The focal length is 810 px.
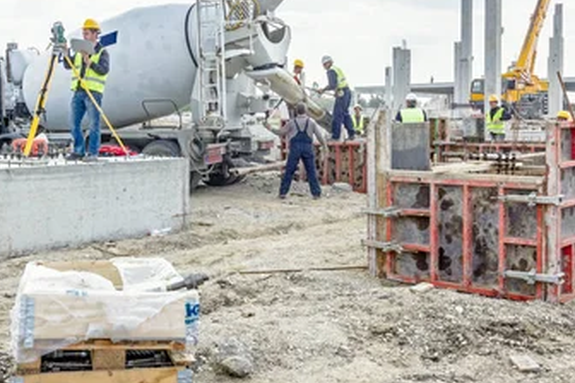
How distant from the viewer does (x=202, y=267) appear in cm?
918

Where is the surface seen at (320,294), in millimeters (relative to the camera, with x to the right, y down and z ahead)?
(308, 967, 7663)

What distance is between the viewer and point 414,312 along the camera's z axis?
269 inches

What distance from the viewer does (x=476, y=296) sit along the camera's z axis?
7.42 metres

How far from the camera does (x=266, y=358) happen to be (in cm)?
578

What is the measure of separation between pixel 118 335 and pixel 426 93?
78182 millimetres

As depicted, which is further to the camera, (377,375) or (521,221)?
(521,221)

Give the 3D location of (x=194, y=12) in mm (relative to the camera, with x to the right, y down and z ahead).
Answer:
(-1705, -3272, 14666)

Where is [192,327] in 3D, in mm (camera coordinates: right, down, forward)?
(-482, 688, 4106)

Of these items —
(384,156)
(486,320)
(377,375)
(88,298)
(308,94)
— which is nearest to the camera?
(88,298)

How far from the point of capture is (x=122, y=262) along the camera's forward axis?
15.5 feet

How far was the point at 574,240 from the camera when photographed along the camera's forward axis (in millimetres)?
7534

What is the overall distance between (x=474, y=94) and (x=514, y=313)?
882 inches

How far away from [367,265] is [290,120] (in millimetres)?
7238

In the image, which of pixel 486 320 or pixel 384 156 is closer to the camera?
pixel 486 320

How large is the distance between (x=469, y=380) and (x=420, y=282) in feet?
8.08

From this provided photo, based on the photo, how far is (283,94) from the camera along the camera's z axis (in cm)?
1606

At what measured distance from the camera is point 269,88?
1596 cm

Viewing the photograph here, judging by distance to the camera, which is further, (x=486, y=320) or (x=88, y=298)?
(x=486, y=320)

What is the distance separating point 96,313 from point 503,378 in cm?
302

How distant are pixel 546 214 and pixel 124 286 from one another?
417 centimetres

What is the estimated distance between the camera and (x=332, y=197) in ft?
52.0

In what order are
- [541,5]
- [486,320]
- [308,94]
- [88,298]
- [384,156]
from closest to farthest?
[88,298], [486,320], [384,156], [308,94], [541,5]
